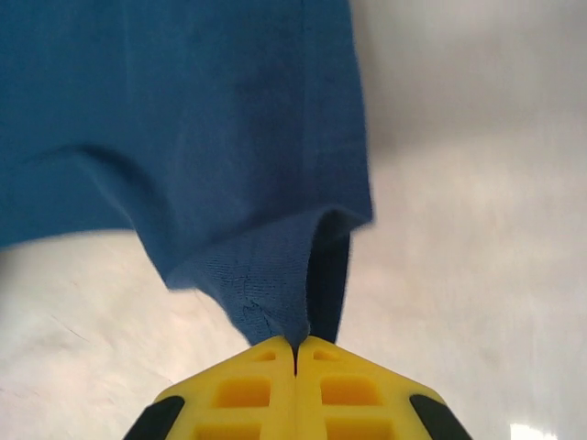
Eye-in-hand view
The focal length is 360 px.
Find the depth of the spot at <422, 122>. Give it in m.

0.200 meters.

The spot at <316, 184> is how far from the camera? Give it in m.

0.211 meters.

How far from the camera would you say the spot at <481, 266> is? Give it in m.

0.188 meters.

